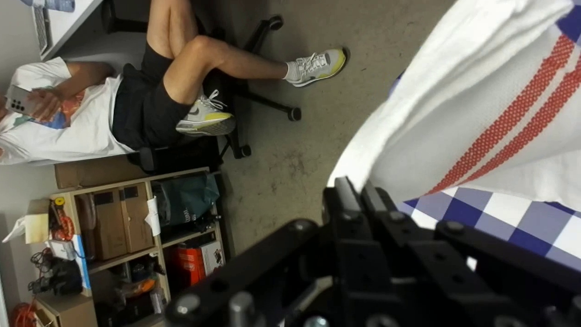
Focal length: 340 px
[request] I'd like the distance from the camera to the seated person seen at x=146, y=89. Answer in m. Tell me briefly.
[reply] Looks like 1.31 metres.
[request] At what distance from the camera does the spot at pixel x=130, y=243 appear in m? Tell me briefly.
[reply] Roughly 1.64 metres from the viewpoint.
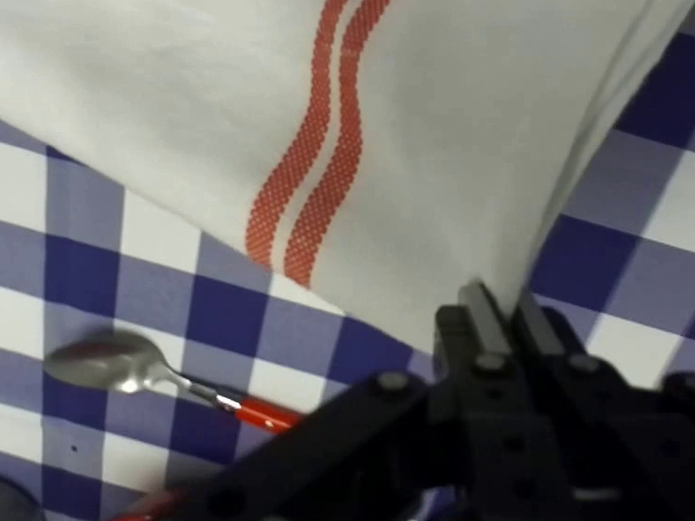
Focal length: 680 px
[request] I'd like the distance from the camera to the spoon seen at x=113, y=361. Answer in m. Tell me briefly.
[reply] Looks like 0.39 metres.
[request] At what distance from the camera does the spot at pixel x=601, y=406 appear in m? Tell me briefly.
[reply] Roughly 0.12 metres from the viewpoint.
